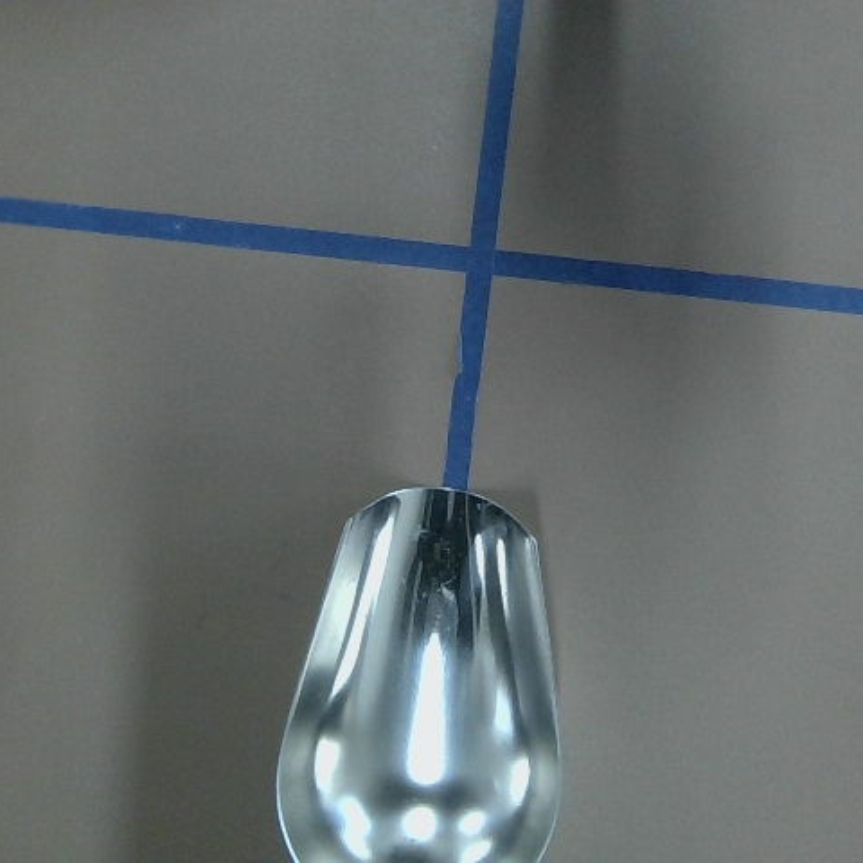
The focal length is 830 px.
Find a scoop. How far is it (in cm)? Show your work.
Pixel: (421, 747)
Endpoints: (301, 675), (552, 675)
Apparent size = 552 - 301 = 251 px
Actual size: about 9.3 cm
Distance from the camera = focal length * actual size / apparent size = 830 * 9.3 / 251 = 30.8 cm
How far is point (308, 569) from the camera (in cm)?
32.7
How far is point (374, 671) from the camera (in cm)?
29.9
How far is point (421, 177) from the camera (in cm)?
32.4
